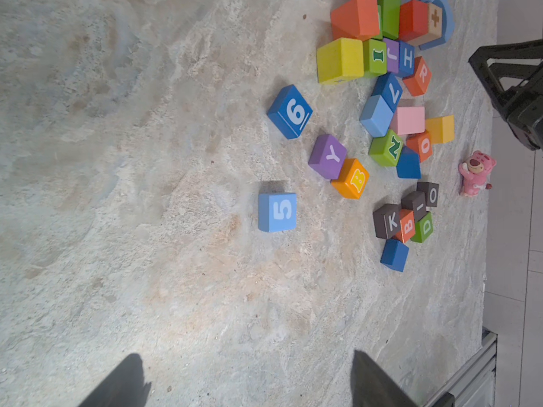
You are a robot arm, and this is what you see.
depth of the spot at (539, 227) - 581 mm
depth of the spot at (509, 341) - 644 mm
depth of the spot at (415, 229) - 393 mm
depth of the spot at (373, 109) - 306 mm
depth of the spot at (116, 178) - 174 mm
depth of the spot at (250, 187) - 237 mm
